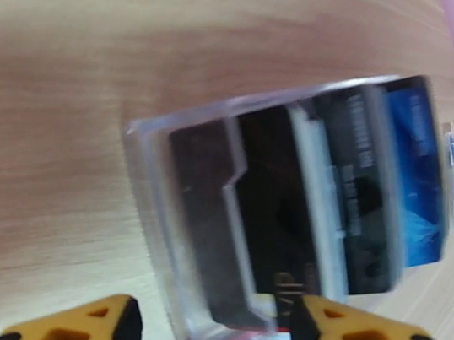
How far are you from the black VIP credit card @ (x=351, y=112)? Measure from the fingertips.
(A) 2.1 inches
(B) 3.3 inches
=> (B) 3.3 inches
